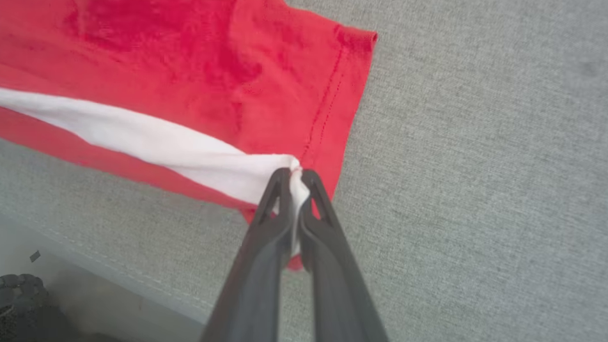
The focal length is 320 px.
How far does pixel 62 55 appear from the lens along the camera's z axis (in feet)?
0.502

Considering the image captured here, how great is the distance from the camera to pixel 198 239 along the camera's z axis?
0.173 m

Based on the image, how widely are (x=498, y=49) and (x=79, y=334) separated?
0.573 metres

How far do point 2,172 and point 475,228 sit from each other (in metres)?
0.278

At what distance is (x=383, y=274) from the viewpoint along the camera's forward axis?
16.3 cm

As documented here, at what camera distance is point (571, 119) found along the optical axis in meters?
0.159

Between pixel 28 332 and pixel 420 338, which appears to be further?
pixel 28 332

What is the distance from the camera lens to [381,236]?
163 millimetres

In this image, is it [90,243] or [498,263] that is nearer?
[498,263]

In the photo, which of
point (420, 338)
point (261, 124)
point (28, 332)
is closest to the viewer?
point (261, 124)

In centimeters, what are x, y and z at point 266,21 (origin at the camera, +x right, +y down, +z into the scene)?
(-1.9, -7.7, 15.7)

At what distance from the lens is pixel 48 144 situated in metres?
0.137

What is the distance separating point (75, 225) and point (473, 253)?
0.717ft

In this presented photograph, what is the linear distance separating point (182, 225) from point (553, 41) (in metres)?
0.220

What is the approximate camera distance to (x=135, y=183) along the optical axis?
177 mm

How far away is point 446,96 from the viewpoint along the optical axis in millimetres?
164

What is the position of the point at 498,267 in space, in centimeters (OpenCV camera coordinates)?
(9.1, 4.5, 15.8)

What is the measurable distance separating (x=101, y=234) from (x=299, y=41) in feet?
0.516

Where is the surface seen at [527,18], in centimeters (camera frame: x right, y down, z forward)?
(11.9, -8.1, 16.8)

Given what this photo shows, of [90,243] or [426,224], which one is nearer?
[426,224]

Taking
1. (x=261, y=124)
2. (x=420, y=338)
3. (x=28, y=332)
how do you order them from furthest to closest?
(x=28, y=332)
(x=420, y=338)
(x=261, y=124)

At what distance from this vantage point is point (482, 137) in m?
0.161

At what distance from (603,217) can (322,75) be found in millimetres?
148
